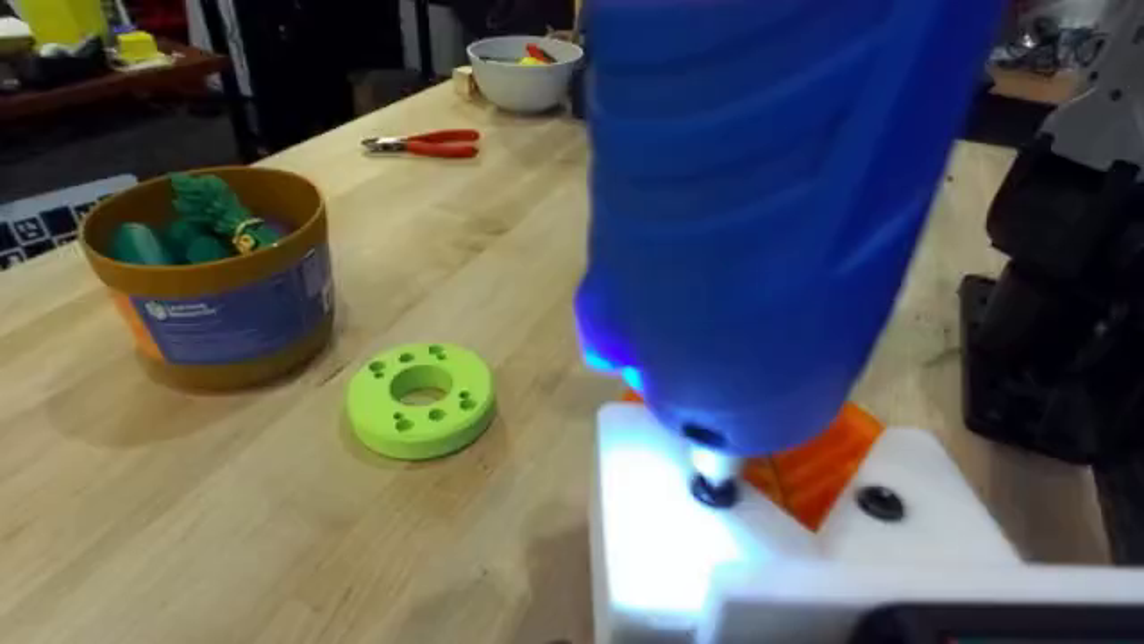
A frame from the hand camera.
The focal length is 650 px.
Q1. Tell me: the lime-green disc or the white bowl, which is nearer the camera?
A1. The lime-green disc.

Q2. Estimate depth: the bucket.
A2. About 37.6cm.

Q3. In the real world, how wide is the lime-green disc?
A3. About 8.6cm.

